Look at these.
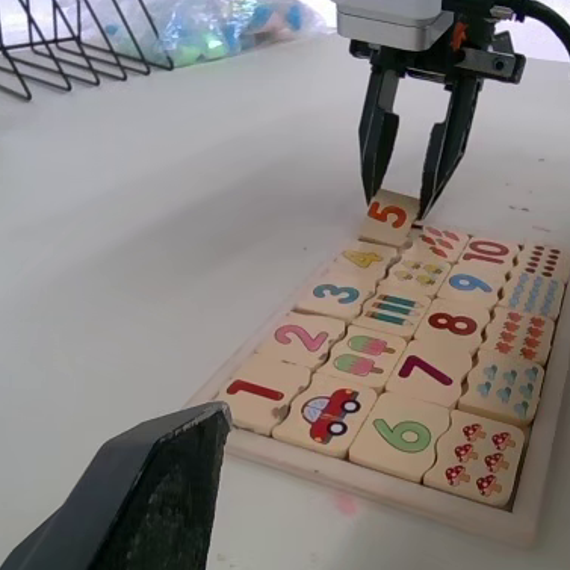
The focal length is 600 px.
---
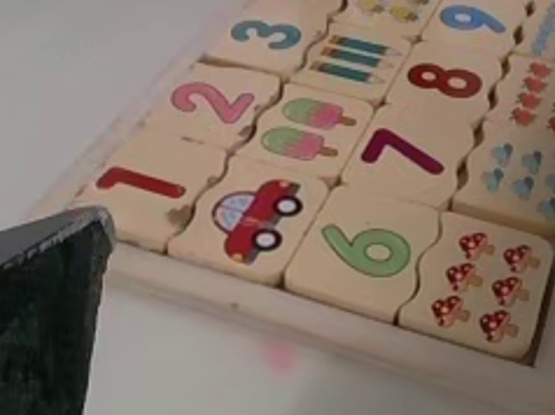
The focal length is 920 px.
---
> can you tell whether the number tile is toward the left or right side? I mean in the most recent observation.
Right
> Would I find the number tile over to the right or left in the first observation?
Right
